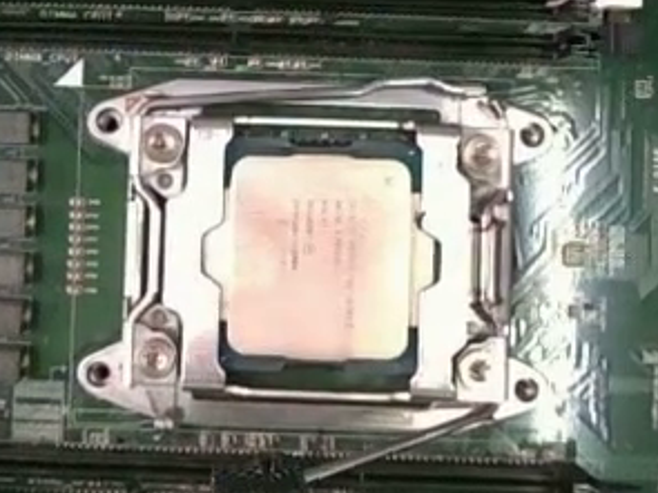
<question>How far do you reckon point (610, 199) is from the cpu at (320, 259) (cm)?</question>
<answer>6.7 cm.</answer>
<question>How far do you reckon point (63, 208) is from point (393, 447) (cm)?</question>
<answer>8.9 cm.</answer>
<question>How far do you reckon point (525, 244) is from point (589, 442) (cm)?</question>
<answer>4.6 cm.</answer>
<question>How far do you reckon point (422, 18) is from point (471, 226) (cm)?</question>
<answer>4.7 cm.</answer>
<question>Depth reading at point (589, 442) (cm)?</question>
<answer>20.8 cm.</answer>
